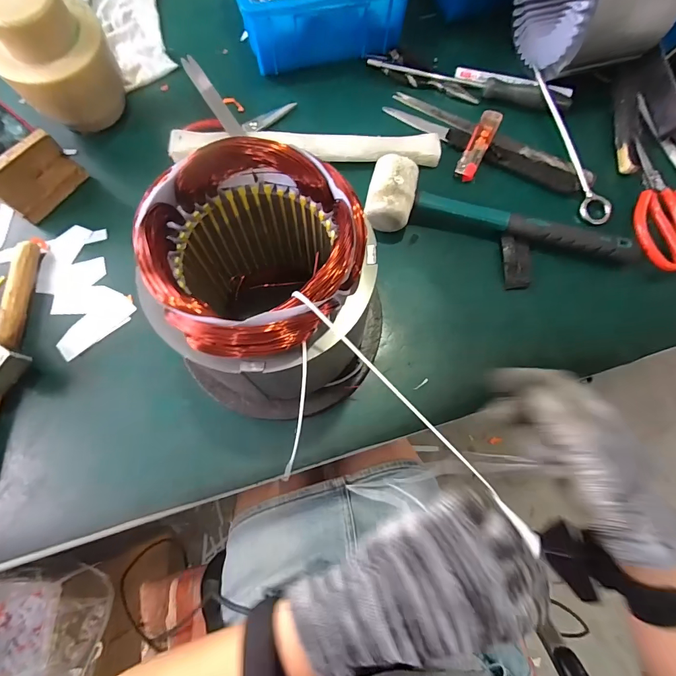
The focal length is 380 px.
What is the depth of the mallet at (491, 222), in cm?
40.2
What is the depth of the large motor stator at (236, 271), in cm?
30.1
